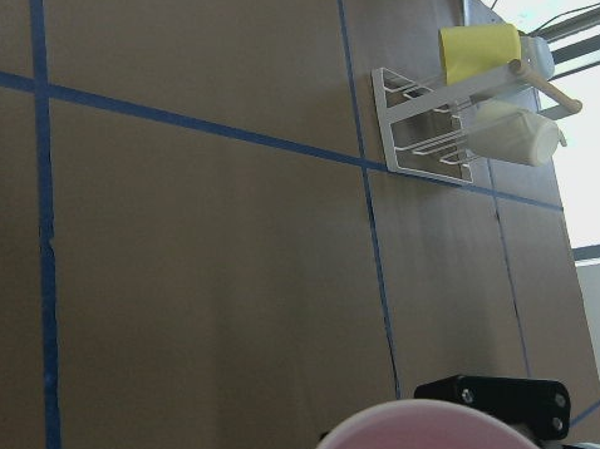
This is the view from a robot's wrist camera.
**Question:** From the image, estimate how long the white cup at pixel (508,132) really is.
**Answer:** 9.5 cm

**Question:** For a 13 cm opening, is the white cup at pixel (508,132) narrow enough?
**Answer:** yes

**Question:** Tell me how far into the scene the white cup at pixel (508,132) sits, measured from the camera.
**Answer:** 68.6 cm

